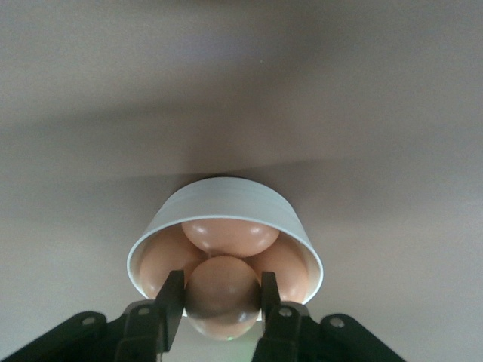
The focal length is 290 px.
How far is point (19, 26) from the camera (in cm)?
12.9
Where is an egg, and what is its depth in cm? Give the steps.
Pixel: (224, 296)
Opposite edges: (222, 256), (222, 339)
Apparent size = 339 - 256 = 83 px
True size: about 4.2 cm
Distance = focal length * true size / apparent size = 290 * 4.2 / 83 = 14.7 cm
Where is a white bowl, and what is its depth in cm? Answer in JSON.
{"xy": [227, 199], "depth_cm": 15.5}
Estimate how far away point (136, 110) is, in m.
0.156
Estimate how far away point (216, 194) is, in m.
0.159
